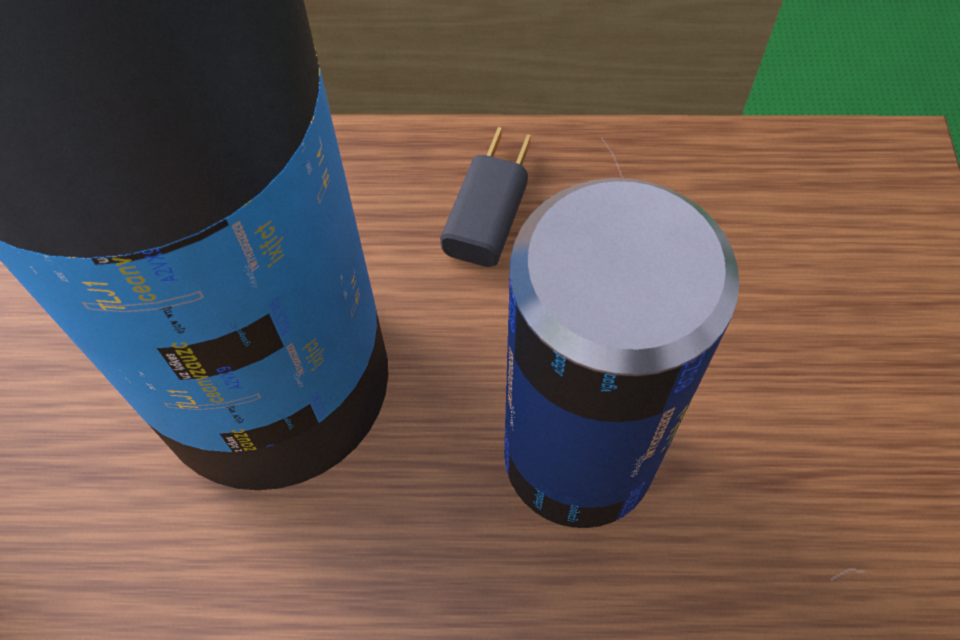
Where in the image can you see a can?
[608,342]

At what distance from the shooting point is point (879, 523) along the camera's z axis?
31.5 cm

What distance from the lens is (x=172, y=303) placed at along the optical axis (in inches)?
8.13

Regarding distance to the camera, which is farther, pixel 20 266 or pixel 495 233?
pixel 495 233

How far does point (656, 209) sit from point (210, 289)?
0.10 metres

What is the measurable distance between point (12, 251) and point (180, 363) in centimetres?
5.2

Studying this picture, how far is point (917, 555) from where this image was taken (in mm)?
310

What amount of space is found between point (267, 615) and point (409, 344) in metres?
0.11

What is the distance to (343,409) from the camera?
0.30 metres

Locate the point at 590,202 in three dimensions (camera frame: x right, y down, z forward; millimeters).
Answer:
(26, -28, 217)

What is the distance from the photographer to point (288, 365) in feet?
0.83

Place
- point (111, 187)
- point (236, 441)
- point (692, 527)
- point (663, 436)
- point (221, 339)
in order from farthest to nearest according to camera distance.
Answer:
point (692, 527), point (236, 441), point (663, 436), point (221, 339), point (111, 187)

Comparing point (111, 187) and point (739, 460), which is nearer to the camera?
point (111, 187)

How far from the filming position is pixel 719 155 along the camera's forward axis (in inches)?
15.37

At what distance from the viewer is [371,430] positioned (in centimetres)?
33.4

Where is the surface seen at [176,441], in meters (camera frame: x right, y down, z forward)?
(-0.096, 0.039, 0.291)

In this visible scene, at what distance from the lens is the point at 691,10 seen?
0.67 metres

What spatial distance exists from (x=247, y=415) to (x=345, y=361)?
34 millimetres
